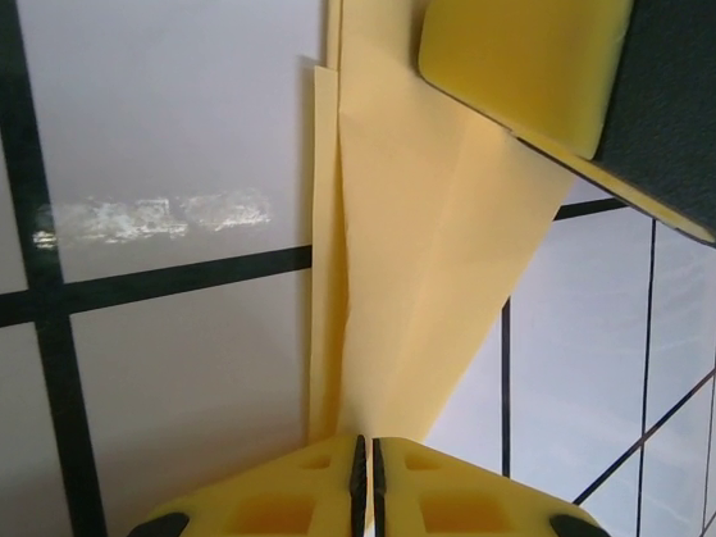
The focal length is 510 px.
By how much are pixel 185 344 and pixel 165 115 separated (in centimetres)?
3.3

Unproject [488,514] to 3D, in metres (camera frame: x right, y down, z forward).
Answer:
(0.018, 0.034, 0.069)

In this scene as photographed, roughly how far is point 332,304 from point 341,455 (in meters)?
0.026

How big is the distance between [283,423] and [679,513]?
26.1 cm

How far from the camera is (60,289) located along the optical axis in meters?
0.064

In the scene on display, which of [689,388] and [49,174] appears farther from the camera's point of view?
[689,388]

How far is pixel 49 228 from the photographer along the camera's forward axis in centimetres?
6.2

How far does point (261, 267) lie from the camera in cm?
8.3

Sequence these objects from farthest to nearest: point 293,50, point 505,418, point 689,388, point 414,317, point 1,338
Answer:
1. point 689,388
2. point 505,418
3. point 414,317
4. point 293,50
5. point 1,338

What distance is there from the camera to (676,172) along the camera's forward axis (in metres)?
0.073

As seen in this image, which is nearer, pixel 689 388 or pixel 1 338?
pixel 1 338

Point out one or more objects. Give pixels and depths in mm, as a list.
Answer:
- paper (428, 259): 109 mm
- bench (159, 118): 70 mm

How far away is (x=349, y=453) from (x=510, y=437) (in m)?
0.073

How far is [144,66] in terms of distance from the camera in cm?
6.8

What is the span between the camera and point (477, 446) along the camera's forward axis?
0.128 m

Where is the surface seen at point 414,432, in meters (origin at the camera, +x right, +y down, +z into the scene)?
(0.012, 0.036, 0.110)

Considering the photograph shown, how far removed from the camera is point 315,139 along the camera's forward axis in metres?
0.086

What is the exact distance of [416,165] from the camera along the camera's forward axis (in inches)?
4.04
